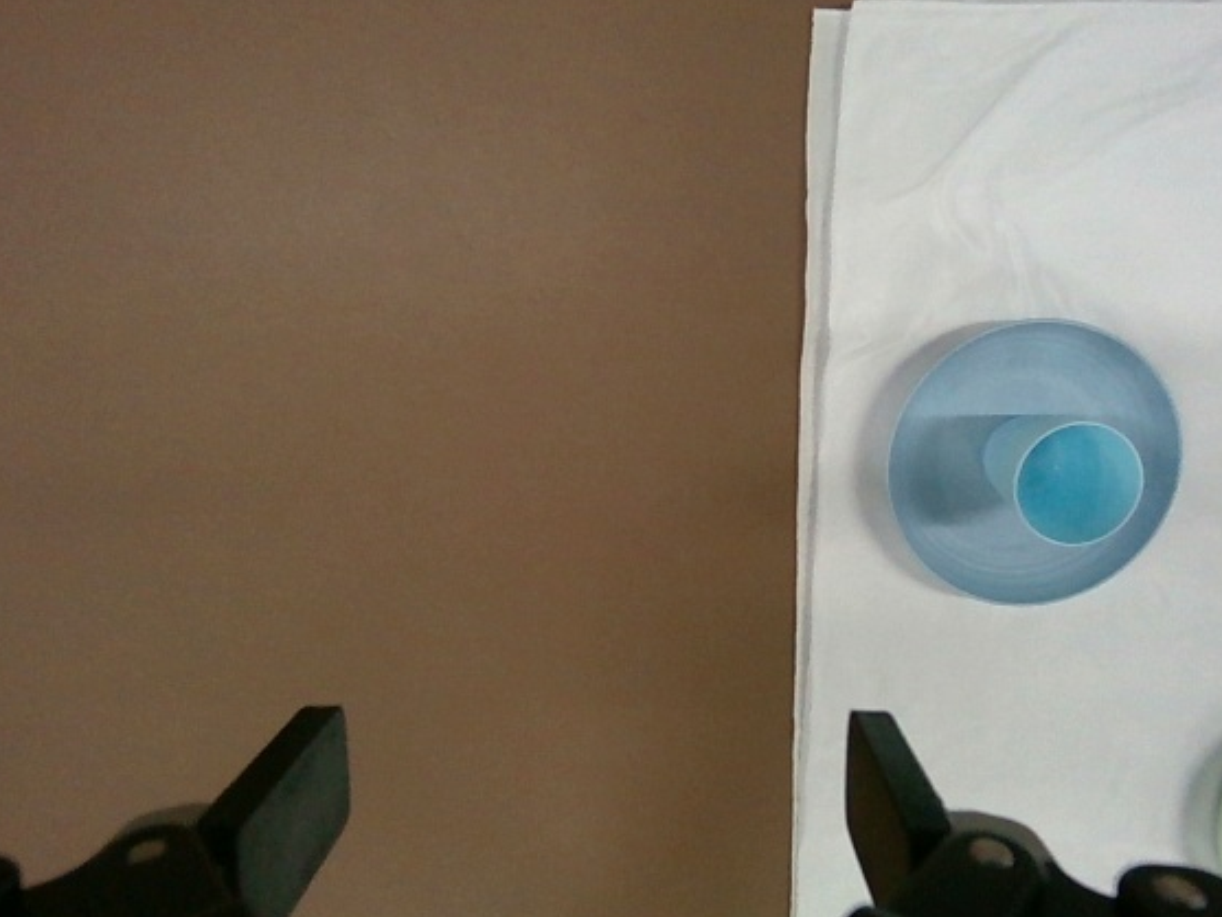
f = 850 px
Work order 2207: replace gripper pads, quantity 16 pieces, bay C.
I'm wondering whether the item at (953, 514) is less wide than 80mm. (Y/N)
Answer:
N
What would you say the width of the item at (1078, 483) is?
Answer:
My estimate is 99mm.
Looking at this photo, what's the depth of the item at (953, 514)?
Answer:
Estimated at 590mm.
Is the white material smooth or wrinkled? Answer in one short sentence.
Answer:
It has some soft creases and wrinkles, mainly toward the top.
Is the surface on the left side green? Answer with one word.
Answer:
Brown
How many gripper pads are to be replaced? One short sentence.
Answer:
The work order calls for 16 pieces.
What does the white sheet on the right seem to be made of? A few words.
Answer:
Cloth or fabric
